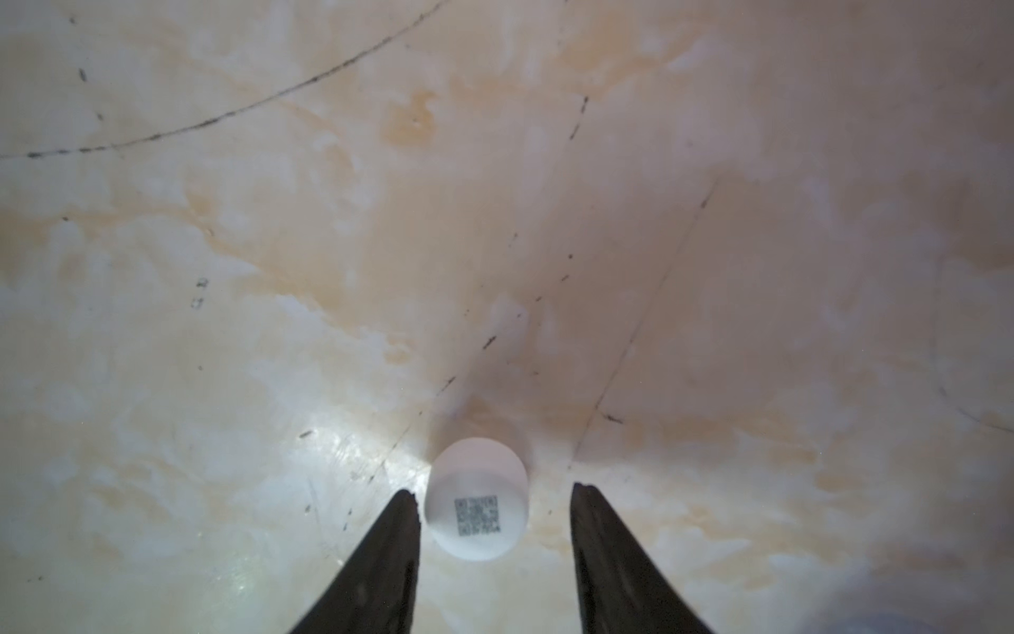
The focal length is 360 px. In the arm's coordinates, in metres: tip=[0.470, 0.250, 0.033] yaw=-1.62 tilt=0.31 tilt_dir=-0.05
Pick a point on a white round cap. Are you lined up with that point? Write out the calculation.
White round cap: pixel (476, 505)
Going straight down, the gripper lands at: (496, 504)
Error right in the image ≈ -0.006 m
Error up in the image ≈ -0.001 m
Image right, in the arm's axes = (cos(yaw), sin(yaw)) = (cos(-1.62), sin(-1.62)) = (-0.049, -0.999)
Image up, in the arm's axes = (-sin(yaw), cos(yaw)) = (0.999, -0.049)
Move = error right × image right + error up × image up = -0.006 × (-0.049, -0.999) + (-0.001) × (0.999, -0.049) = (-0.001, 0.006) m
Target = tip + move = (0.470, 0.250) + (-0.001, 0.006) = (0.469, 0.256) m
Distance to move = √((-0.001)² + 0.006²) = 0.006 m
Lined up (within 0.02 m)? 0.006 < 0.02, so yes
